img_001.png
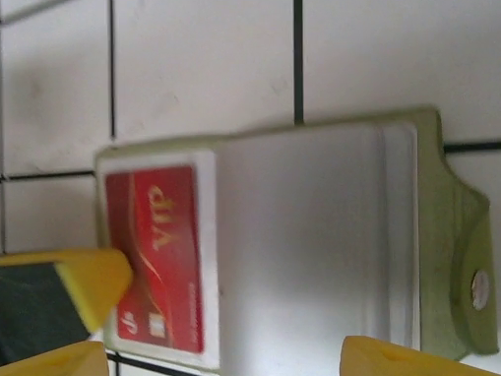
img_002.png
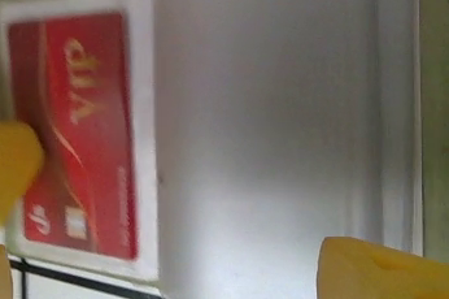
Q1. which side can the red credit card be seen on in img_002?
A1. Left

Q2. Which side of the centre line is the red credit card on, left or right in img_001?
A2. Left

